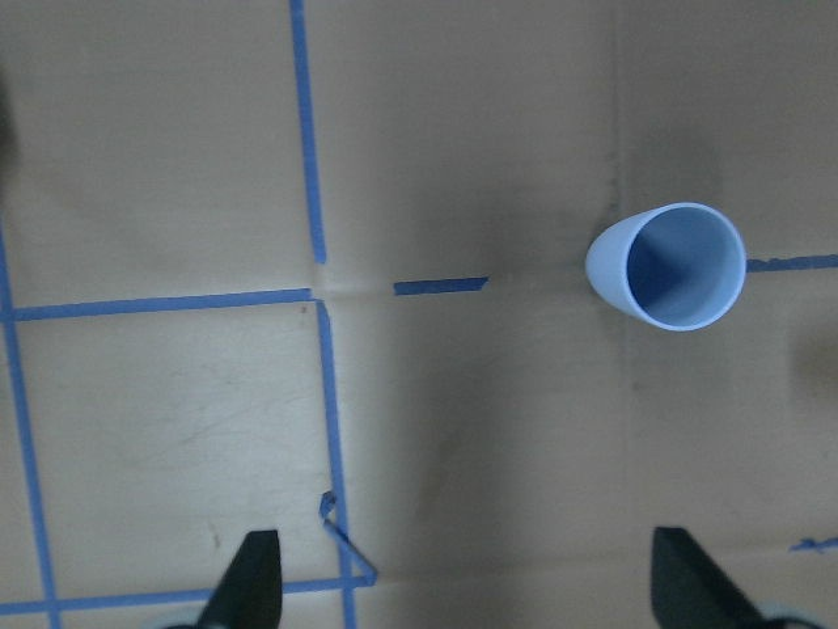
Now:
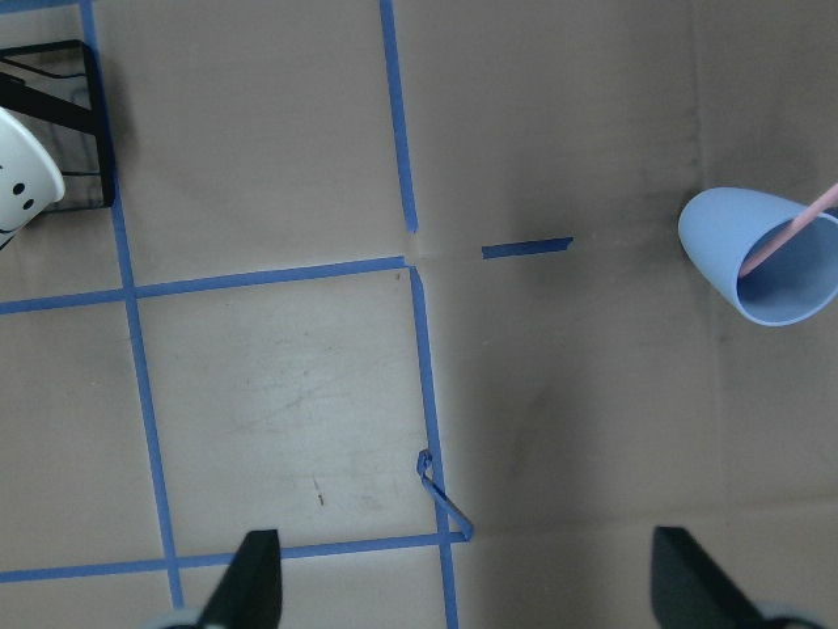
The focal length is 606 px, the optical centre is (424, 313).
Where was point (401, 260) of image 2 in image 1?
[307, 292]
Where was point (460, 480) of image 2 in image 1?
[365, 523]
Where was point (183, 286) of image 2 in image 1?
[69, 311]
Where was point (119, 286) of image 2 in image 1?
out of view
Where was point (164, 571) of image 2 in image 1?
[43, 614]
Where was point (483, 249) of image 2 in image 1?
[395, 285]
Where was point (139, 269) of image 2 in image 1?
[18, 289]
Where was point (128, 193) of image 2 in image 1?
[8, 207]
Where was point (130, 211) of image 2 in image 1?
[10, 226]
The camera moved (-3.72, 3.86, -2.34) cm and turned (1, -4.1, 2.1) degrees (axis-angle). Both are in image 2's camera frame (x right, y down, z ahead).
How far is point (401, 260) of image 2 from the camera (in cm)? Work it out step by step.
Match in image 1: (307, 292)
Lens distortion: small
With the camera's turn undone = (307, 292) rotated by (-1, 4.1, -2.1) degrees = (351, 306)
Shift in x = 351 - 401 = -50 px
Pixels from centre = 351 - 424 = -73 px
Depth = (focal length × move right - pixels from centre × move ahead) / shift = (606 × (-3.72) - (-73) × (-2.34)) / (-50) = (-2254.32 - 170.82) / (-50) = -2425.14 / (-50) = 48.5 cm
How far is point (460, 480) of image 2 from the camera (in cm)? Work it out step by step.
Match in image 1: (365, 523)
Lens distortion: small
With the camera's turn undone = (365, 523) rotated by (-1, 4.1, -2.1) degrees = (416, 535)
Shift in y = 535 - 480 = 55 px
Pixels from centre = 535 - 313 = 222 px
Depth = (focal length × move down - pixels from centre × move ahead) / shift = (606 × 3.86 - 222 × (-2.34)) / 55 = (2339.16 - (-519.48)) / 55 = 2858.64 / 55 = 52.0 cm
